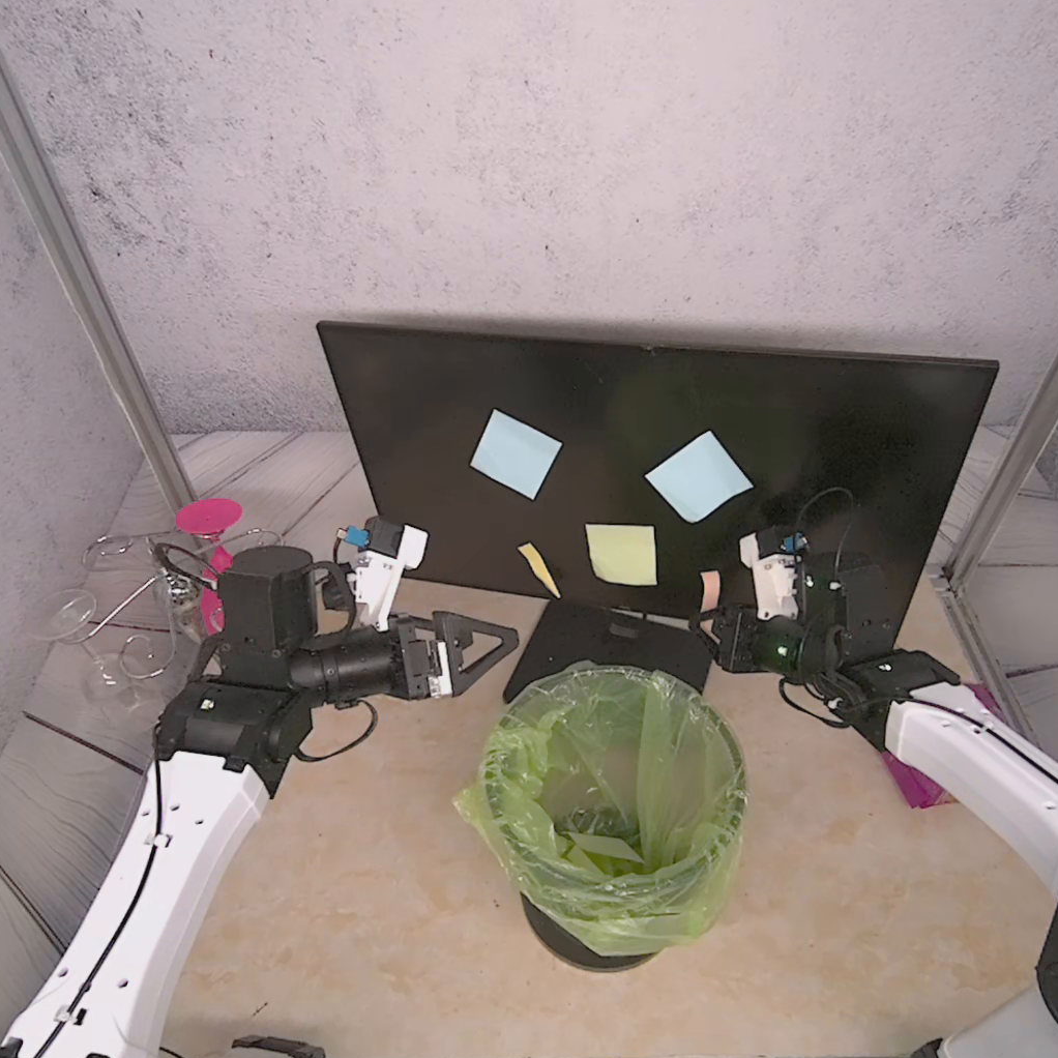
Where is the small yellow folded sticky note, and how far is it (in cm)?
(532, 557), 92.1 cm
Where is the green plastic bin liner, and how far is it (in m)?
(614, 797), 0.875 m
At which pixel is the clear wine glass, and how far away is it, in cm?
(141, 655), 77.9 cm
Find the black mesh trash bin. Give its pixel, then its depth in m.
(613, 962), 0.848 m
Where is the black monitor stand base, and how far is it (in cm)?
(571, 634), 114.1 cm
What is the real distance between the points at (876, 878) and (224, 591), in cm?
78.0
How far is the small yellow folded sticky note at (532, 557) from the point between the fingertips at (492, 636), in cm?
25.2
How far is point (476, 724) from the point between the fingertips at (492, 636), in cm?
9.6
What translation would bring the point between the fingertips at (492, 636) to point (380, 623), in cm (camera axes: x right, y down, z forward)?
-8.3, -1.0, -7.2
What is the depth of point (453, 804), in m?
0.72
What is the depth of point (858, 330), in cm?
97.0
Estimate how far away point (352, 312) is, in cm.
95.0
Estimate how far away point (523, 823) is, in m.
0.68
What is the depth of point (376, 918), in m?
0.88
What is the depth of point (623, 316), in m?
0.96
